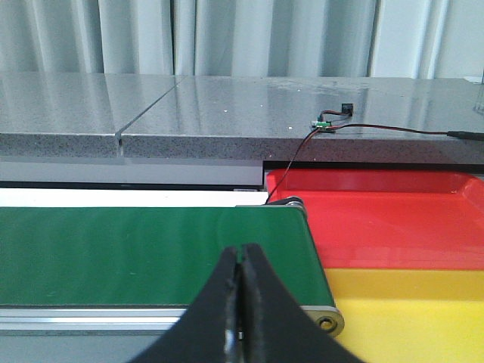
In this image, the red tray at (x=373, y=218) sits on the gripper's right.
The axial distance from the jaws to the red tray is 14.5 in.
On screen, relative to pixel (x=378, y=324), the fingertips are higher.
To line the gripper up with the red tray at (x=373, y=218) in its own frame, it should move 7.1 in right and 6.8 in down.
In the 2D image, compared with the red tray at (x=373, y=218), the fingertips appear lower.
